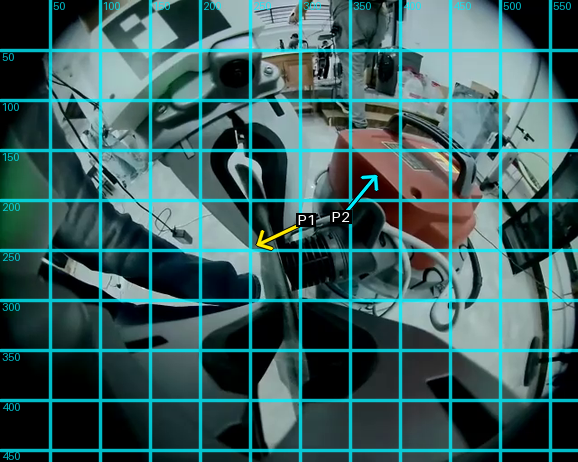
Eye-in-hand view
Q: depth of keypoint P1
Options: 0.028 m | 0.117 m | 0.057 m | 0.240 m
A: 0.117 m
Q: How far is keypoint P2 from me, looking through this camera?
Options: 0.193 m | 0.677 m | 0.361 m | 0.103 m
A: 0.103 m
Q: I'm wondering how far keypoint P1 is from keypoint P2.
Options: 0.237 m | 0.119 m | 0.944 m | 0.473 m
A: 0.119 m
